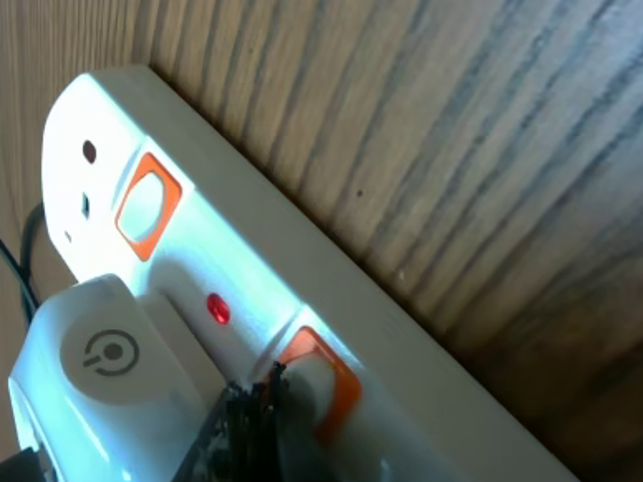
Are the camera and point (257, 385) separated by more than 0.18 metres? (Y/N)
N.

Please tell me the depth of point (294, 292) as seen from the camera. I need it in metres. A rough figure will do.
Around 0.10 metres.

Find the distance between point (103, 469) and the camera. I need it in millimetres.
Around 85 millimetres.

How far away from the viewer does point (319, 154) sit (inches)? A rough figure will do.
Around 4 inches.

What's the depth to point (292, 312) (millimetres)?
Around 100 millimetres.

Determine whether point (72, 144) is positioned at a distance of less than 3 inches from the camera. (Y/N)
N.

